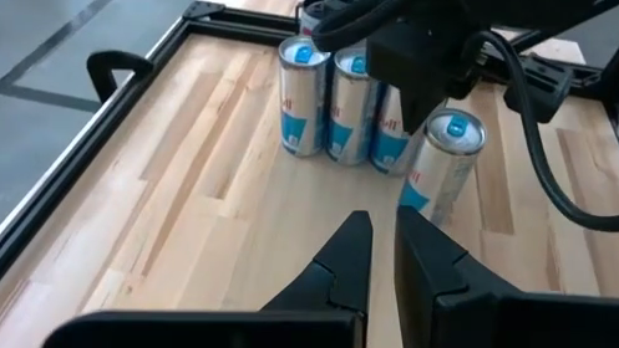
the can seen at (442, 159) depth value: 334 millimetres
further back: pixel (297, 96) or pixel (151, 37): pixel (151, 37)
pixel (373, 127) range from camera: 447 millimetres
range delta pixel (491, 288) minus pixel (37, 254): -388 millimetres
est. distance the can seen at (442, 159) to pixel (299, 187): 179 millimetres
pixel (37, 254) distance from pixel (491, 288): 507 millimetres
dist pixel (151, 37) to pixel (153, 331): 2485 millimetres
